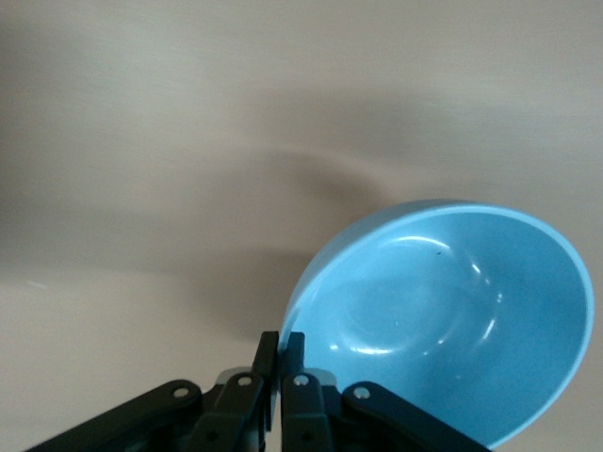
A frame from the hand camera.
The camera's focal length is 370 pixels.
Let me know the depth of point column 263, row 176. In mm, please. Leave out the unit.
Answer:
221
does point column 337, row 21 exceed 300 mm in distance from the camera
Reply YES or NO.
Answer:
NO.
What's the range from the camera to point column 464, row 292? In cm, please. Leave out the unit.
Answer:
19.5
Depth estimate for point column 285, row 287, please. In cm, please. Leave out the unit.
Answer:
24.7
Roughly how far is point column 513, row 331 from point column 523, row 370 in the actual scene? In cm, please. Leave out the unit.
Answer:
1.8
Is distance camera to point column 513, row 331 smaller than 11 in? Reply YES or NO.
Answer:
YES.
